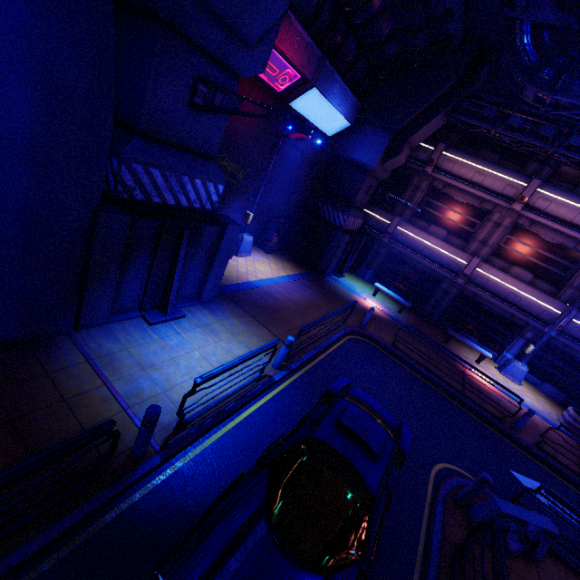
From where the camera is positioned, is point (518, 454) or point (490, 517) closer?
point (490, 517)

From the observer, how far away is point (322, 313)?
1272 centimetres

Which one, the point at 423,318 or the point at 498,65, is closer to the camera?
the point at 498,65

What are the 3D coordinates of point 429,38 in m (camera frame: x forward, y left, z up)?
(13.24, -6.35, 11.48)

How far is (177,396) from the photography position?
602 cm

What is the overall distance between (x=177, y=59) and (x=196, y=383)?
244 inches

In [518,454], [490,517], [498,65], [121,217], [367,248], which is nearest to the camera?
[121,217]

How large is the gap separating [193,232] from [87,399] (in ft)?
14.0

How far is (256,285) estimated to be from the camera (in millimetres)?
12133

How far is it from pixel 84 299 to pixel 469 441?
38.6 feet

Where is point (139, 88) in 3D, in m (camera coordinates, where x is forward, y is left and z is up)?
(5.70, 2.97, 3.97)

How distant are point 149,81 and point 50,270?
3986mm

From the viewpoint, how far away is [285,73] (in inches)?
424

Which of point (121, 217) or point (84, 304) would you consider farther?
point (84, 304)

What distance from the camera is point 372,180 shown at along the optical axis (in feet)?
55.7

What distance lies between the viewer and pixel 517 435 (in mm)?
10875

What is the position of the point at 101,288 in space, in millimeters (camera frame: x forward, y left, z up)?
(6234, 4043, 29)

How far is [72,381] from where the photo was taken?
533 centimetres

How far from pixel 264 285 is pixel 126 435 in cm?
817

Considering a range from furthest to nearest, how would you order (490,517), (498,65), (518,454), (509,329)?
(509,329) > (498,65) > (518,454) > (490,517)

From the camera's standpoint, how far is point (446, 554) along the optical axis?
18.4ft

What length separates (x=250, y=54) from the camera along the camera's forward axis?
652 cm

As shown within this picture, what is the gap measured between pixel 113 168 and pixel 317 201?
12958 millimetres
